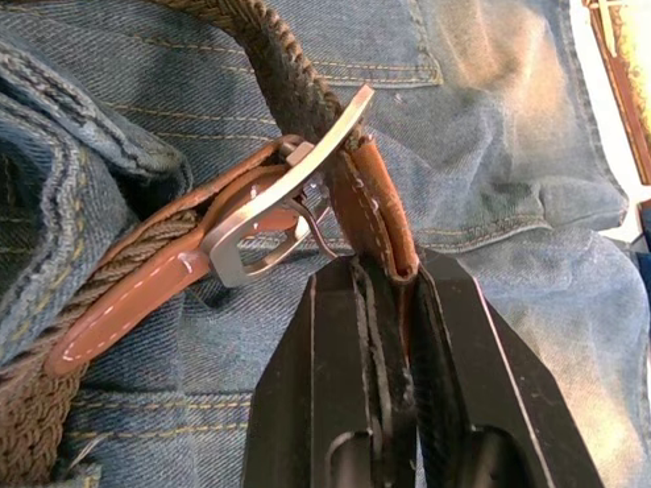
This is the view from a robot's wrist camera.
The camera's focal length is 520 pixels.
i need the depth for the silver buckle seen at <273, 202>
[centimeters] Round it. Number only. 9
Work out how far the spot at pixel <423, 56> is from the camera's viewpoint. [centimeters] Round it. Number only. 26
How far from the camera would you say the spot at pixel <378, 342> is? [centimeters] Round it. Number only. 7
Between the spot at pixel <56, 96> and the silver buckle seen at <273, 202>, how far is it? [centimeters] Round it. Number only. 4
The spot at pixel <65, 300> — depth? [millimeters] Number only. 78
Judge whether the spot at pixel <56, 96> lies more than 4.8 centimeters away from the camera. Yes.
